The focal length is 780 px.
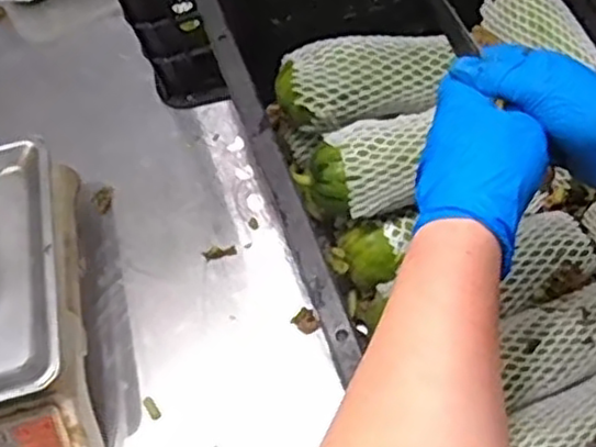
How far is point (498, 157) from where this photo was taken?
42.8 centimetres

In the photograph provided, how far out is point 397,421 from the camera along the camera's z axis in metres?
0.341

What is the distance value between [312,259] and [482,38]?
0.372 m

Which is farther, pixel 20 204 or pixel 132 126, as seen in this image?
pixel 132 126

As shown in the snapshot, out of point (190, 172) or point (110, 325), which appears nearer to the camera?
point (110, 325)

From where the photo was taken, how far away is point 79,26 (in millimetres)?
1023

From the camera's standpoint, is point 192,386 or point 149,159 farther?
point 149,159

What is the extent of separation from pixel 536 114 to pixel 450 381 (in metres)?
0.177

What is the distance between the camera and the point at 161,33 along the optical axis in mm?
795

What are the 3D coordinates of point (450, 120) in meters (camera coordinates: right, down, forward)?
(0.093, -0.063, 0.462)

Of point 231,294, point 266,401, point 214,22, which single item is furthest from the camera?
point 231,294

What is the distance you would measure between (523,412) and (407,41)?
0.351 metres

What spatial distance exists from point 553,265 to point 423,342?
342 millimetres

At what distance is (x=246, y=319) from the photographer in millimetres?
753

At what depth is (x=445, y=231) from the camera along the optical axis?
404 mm

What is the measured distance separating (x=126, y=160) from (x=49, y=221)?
242mm

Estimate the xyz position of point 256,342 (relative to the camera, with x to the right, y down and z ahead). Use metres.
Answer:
(-0.036, 0.107, 0.737)

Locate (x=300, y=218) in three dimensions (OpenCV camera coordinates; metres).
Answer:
(0.002, -0.004, 0.473)

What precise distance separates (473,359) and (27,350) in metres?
0.418

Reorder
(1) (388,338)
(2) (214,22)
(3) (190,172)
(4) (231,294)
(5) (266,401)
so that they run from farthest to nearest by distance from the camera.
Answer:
1. (3) (190,172)
2. (4) (231,294)
3. (5) (266,401)
4. (2) (214,22)
5. (1) (388,338)

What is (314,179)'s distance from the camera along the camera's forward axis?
2.177 ft

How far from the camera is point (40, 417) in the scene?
66.7cm

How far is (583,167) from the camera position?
453mm
